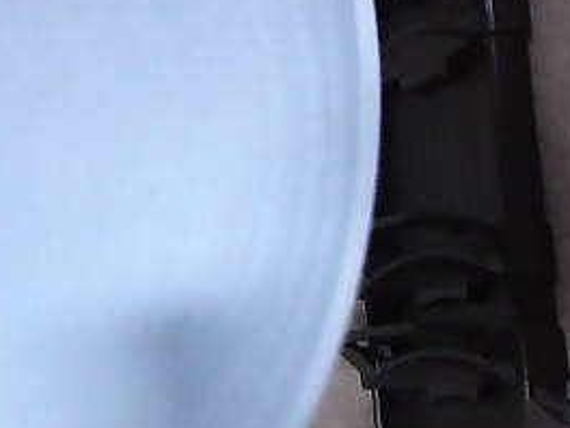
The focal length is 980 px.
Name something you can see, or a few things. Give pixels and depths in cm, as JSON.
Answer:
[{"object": "blue plate", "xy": [14, 143], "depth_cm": 22.2}]

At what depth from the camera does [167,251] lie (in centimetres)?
20.1

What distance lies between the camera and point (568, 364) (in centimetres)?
45.5

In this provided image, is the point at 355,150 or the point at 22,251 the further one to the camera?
the point at 22,251

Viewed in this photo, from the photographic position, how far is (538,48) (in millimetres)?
474

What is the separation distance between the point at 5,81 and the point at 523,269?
0.294 meters

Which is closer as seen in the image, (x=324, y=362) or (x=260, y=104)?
(x=324, y=362)

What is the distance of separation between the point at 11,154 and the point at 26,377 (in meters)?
0.051

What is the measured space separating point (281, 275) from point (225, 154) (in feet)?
0.097

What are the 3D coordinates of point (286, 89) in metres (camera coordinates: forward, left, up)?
(0.186, 0.000, 0.023)

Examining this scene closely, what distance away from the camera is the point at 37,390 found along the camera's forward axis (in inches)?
8.26

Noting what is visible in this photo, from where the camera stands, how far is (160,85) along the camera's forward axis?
0.206 meters

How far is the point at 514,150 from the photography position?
465 millimetres

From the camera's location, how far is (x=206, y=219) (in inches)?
7.75

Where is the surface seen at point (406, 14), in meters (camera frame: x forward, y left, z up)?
(0.523, -0.063, 0.104)

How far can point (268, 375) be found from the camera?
17.6 cm

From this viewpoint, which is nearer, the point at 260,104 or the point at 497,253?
the point at 260,104
